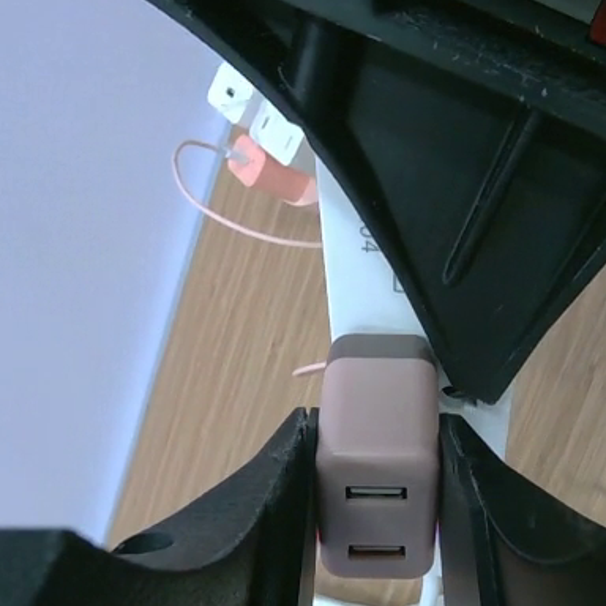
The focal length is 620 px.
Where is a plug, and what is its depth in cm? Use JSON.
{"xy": [379, 477], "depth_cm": 12.2}
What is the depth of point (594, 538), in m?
0.074
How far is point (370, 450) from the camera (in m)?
0.121
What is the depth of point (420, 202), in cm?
12.4
